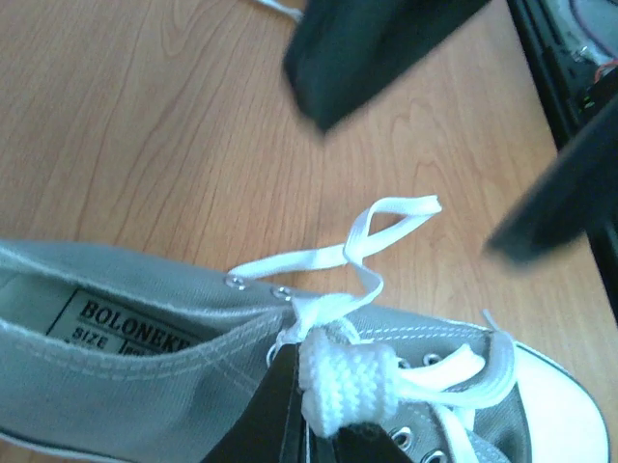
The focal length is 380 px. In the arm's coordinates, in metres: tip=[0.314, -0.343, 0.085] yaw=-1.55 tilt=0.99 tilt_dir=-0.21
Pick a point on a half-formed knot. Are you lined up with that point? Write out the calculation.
Half-formed knot: pixel (349, 381)
Where the gripper would land if lowered straight down: (308, 369)
Error right in the image ≈ -0.002 m
Error up in the image ≈ -0.007 m
Image right, in the arm's axes = (cos(yaw), sin(yaw)) = (cos(-1.55), sin(-1.55)) = (0.021, -1.000)
Image up, in the arm's axes = (-sin(yaw), cos(yaw)) = (1.000, 0.021)
Move = error right × image right + error up × image up = -0.002 × (0.021, -1.000) + (-0.007) × (1.000, 0.021) = (-0.007, 0.002) m
Target = tip + move = (0.314, -0.343) + (-0.007, 0.002) = (0.307, -0.341) m
Distance to move = √((-0.007)² + 0.002²) = 0.007 m
Lined up (within 0.02 m)? 0.007 < 0.02, so yes
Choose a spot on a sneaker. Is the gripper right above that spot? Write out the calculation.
Sneaker: pixel (131, 317)
Where the gripper would land if lowered straight down: (308, 369)
Error right in the image ≈ -0.049 m
Error up in the image ≈ 0.020 m
Image right, in the arm's axes = (cos(yaw), sin(yaw)) = (cos(-1.55), sin(-1.55)) = (0.021, -1.000)
Image up, in the arm's axes = (-sin(yaw), cos(yaw)) = (1.000, 0.021)
Move = error right × image right + error up × image up = -0.049 × (0.021, -1.000) + 0.020 × (1.000, 0.021) = (0.019, 0.049) m
Target = tip + move = (0.314, -0.343) + (0.019, 0.049) = (0.333, -0.294) m
Distance to move = √(0.019² + 0.049²) = 0.053 m
Lined up (within 0.02 m)? 0.053 ≥ 0.02, so no
